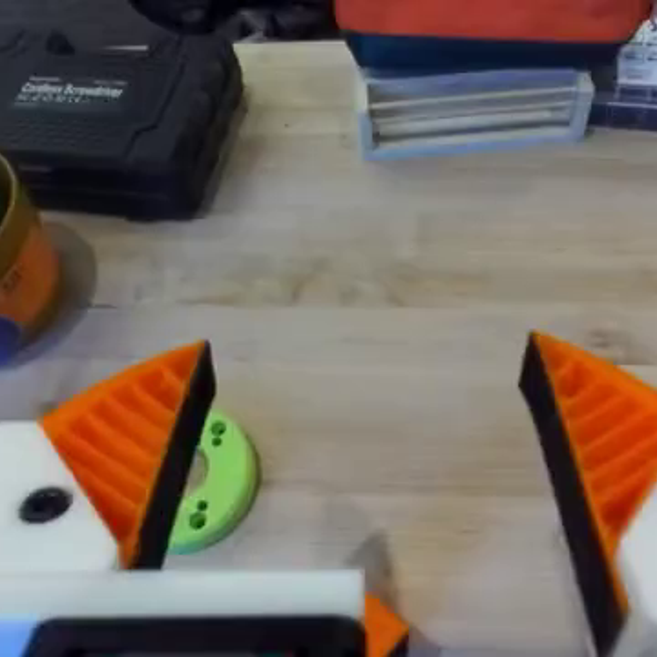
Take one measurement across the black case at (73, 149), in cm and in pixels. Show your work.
Physical size ≈ 13.7 cm
Opposite edges: (71, 209), (78, 52)
Apparent size = √((78 − 71)² + (209 − 52)²) = 157 px
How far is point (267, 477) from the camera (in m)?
0.42
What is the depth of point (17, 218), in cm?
42.3
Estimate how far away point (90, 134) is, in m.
0.51
